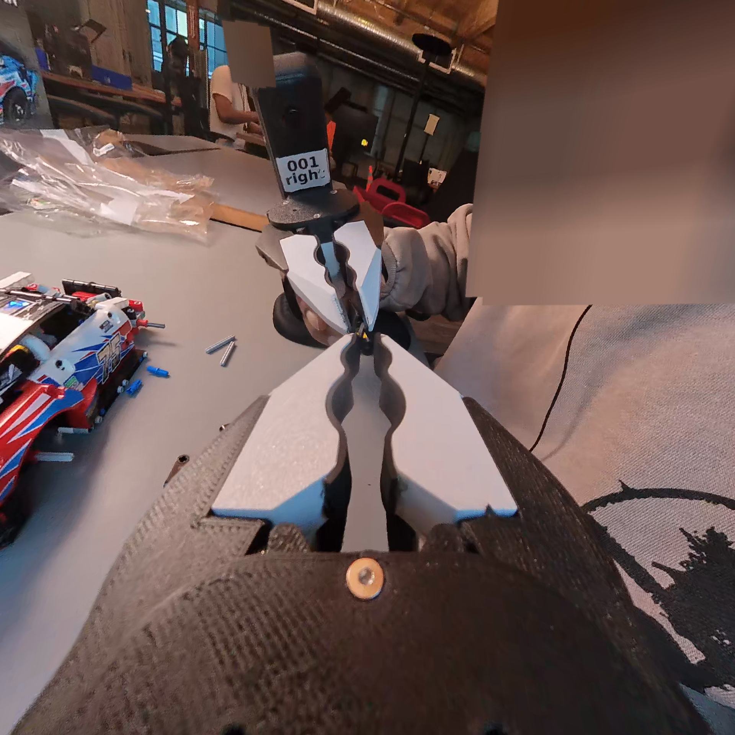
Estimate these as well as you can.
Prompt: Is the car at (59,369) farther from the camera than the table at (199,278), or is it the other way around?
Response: That's the table.

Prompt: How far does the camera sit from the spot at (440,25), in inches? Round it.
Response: That's 190 in.

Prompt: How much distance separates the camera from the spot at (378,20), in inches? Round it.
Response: That's 190 in.

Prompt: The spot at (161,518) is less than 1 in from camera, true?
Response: no

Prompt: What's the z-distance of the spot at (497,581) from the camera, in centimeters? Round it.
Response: Looks like 5 cm.

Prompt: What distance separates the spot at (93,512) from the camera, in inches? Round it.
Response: 7 in, roughly.

